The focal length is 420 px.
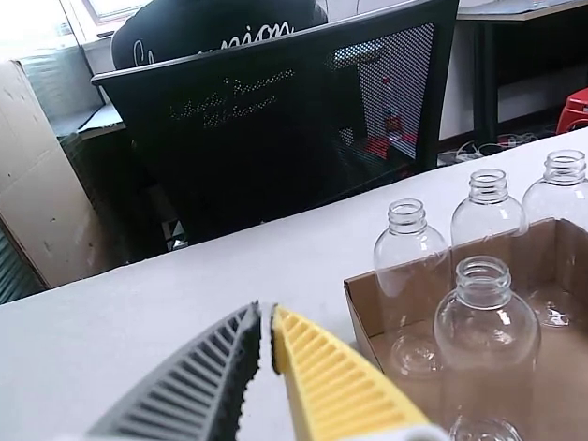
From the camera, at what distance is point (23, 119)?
4.724ft

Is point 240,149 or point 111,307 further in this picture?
point 240,149

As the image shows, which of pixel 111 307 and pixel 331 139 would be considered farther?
pixel 331 139

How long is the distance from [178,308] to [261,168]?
35.3 centimetres

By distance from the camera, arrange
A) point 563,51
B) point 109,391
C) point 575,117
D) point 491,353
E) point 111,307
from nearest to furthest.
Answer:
point 491,353
point 109,391
point 111,307
point 575,117
point 563,51

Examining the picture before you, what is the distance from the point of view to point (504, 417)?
0.20 m

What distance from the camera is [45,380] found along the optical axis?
36.8 centimetres

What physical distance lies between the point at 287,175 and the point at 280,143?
66mm

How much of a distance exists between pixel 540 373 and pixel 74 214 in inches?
67.59

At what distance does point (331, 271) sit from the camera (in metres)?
0.41

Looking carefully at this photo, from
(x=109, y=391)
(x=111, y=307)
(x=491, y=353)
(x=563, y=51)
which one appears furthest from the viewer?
(x=563, y=51)

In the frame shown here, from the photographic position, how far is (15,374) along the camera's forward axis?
386 mm

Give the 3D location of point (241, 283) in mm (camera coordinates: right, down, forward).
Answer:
(-54, 64, 429)

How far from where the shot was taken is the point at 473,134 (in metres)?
2.59

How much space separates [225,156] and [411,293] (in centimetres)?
49.7

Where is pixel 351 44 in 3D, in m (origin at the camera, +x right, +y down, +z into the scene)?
(0.084, -0.255, 0.616)

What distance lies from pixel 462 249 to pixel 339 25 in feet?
1.44

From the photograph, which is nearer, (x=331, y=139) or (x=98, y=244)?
(x=331, y=139)

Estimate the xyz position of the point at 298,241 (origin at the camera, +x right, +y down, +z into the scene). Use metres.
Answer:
(0.005, 0.023, 0.473)

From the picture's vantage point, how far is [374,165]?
768mm

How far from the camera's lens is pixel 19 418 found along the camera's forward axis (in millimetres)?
333

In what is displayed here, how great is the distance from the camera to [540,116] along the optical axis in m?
2.50

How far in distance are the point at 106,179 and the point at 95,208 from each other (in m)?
0.27
